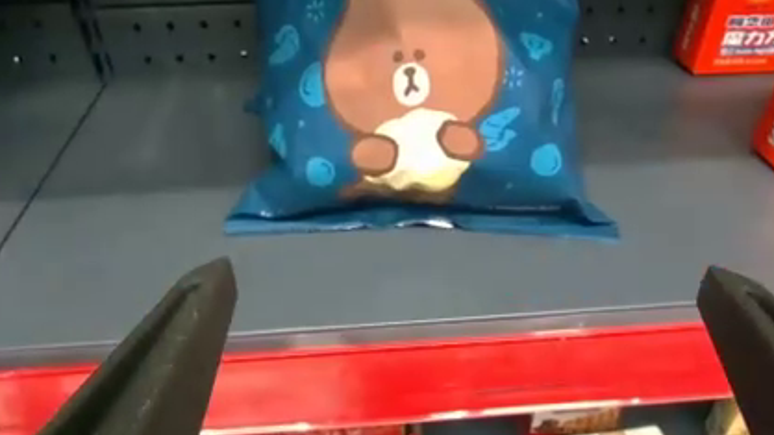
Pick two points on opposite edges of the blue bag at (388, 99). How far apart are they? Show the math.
Real size ≈ 17.8 cm
Edges: (256, 97), (571, 102)
Size in the image = √((571 − 256)² + (102 − 97)²) = 315 px
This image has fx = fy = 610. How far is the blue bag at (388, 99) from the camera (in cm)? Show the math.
Distance from the camera = focal length × real size ÷ size in the image = 610 × 17.8 ÷ 315 = 34.5 cm
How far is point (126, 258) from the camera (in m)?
0.33
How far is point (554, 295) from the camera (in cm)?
30.4
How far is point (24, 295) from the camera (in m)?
0.30
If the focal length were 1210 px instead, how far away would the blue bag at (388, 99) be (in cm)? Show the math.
Distance from the camera = focal length × real size ÷ size in the image = 1210 × 17.8 ÷ 315 = 68.4 cm
